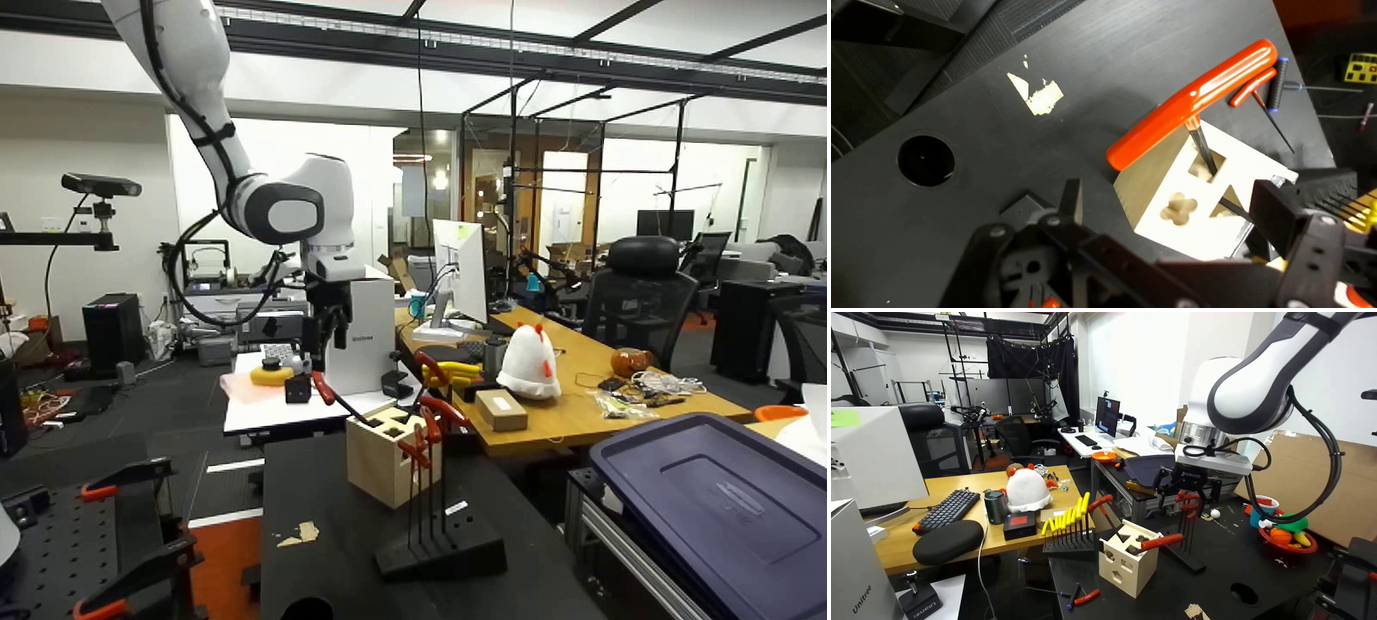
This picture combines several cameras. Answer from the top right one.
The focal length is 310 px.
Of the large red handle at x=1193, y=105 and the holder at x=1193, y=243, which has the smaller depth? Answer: large red handle
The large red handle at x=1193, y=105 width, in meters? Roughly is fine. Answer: 0.02
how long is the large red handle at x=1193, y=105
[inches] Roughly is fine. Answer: 5
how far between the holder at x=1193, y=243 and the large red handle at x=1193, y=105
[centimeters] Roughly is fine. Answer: 22
